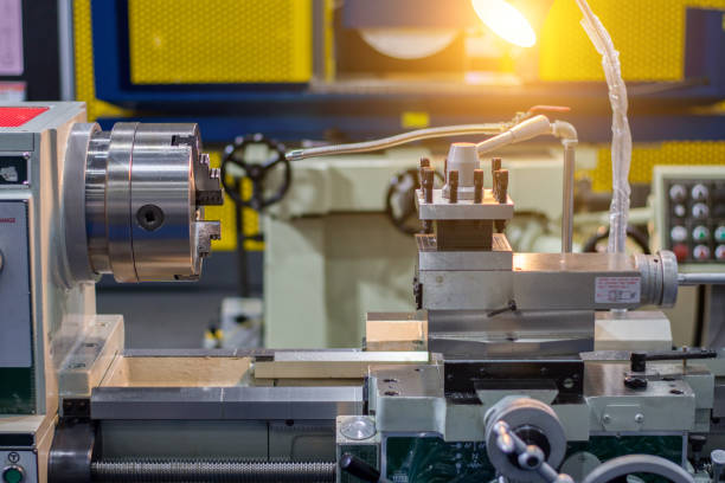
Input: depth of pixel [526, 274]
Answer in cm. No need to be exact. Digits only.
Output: 214
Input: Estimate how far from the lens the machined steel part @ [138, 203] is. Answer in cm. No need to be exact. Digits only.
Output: 222
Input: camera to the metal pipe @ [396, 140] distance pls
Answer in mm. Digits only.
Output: 2344
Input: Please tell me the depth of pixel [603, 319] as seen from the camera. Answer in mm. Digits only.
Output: 2532
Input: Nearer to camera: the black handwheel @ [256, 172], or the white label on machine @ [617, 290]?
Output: white label on machine
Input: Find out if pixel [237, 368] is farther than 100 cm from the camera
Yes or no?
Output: yes
